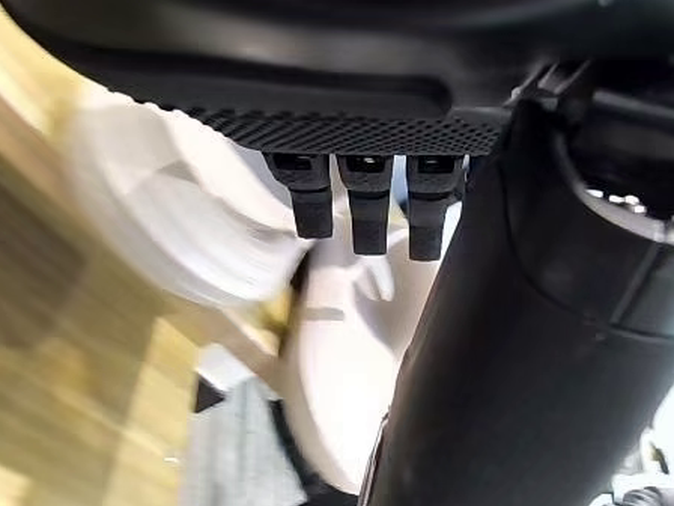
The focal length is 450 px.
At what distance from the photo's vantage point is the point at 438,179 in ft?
0.444

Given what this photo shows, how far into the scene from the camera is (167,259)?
18.3 centimetres

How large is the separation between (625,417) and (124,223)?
167 millimetres

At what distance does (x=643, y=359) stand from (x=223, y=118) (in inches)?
2.85

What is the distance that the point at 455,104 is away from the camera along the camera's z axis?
2.40 inches

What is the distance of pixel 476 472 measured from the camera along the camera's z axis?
0.243ft

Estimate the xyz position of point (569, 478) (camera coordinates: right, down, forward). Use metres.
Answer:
(0.037, 0.036, 0.070)

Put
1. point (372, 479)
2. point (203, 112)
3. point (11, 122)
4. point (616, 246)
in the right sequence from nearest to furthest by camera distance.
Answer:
point (616, 246)
point (203, 112)
point (372, 479)
point (11, 122)

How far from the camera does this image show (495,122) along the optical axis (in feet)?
0.230

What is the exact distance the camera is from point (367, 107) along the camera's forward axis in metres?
0.064

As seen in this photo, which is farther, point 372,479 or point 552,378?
point 372,479

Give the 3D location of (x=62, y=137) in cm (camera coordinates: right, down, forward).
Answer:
(-9.3, -4.0, 17.5)

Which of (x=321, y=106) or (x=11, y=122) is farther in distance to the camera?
(x=11, y=122)

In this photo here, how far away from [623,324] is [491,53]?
39mm

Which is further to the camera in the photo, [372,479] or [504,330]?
[372,479]

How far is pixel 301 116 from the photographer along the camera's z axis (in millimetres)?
73

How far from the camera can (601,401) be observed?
0.203ft

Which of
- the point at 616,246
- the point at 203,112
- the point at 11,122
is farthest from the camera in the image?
the point at 11,122

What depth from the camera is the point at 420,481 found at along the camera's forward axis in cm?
8.2

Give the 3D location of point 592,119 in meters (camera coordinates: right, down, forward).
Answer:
(0.032, -0.017, 0.052)

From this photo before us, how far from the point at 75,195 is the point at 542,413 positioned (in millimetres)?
172

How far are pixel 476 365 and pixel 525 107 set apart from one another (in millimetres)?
39

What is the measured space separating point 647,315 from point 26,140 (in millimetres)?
189
